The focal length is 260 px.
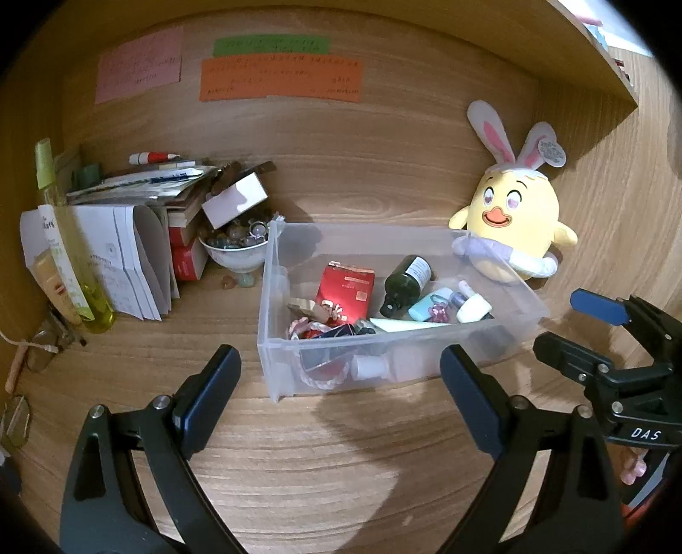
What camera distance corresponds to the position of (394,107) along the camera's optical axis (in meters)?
0.303

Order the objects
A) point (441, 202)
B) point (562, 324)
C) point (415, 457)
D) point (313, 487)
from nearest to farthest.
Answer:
point (313, 487), point (415, 457), point (562, 324), point (441, 202)

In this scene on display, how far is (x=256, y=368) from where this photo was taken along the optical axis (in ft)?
0.703

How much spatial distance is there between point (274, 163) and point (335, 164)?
0.084 metres

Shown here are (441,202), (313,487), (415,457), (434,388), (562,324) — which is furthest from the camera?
(441,202)

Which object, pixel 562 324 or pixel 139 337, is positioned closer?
pixel 139 337

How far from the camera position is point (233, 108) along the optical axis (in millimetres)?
265

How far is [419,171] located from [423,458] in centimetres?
37.0

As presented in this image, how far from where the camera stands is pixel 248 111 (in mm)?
272

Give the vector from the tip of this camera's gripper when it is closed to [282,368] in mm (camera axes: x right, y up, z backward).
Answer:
(-38, -26, -31)

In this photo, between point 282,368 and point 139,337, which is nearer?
point 282,368

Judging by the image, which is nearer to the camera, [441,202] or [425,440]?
[425,440]

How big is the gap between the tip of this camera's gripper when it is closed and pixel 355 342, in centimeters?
2.8

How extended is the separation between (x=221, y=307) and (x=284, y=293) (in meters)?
0.073

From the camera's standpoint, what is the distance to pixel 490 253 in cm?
29.1

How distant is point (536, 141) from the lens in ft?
0.948

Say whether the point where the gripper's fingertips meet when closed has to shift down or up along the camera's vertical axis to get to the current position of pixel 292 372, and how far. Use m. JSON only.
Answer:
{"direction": "down", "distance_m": 0.031}

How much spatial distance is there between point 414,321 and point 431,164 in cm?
25.2

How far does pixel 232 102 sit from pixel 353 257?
255 millimetres

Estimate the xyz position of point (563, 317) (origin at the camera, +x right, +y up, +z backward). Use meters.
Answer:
(0.355, -0.066, -0.301)

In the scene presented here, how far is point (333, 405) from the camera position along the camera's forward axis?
0.194 meters

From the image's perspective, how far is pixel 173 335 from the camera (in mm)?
227

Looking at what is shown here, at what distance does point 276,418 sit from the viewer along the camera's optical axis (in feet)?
0.586

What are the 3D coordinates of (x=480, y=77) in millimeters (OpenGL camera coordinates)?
(217, 308, -277)

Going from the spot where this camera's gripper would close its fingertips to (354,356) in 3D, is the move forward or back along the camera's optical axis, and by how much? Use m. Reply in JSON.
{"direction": "forward", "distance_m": 0.036}

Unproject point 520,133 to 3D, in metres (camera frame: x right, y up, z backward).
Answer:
(0.323, 0.255, -0.337)

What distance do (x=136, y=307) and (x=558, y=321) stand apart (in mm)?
559
